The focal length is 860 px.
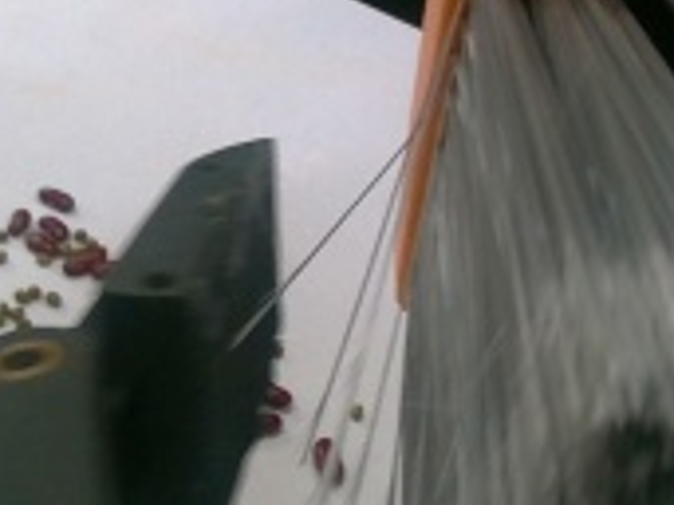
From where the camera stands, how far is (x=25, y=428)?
6.8cm

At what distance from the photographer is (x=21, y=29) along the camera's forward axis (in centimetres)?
45.5

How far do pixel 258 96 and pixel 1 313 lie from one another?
7.73 inches

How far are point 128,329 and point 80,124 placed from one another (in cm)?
33.7

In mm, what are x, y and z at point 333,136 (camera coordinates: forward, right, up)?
(428, -1, 59)

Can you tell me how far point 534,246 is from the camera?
0.282 feet

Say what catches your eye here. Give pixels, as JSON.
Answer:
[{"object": "bristles", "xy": [593, 333]}]

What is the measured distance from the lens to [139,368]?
0.079 metres

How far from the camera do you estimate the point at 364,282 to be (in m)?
0.341

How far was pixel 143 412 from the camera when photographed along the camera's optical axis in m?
0.081

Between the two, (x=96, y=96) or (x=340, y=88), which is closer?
(x=96, y=96)

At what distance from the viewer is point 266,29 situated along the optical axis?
0.512 m

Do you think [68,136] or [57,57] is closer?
[68,136]

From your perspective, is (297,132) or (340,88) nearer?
(297,132)

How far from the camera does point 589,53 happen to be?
0.089 meters

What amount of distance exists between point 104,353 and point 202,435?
12 mm

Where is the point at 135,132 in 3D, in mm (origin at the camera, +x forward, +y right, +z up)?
(397, -91, 56)

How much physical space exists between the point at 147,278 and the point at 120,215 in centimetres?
27.5
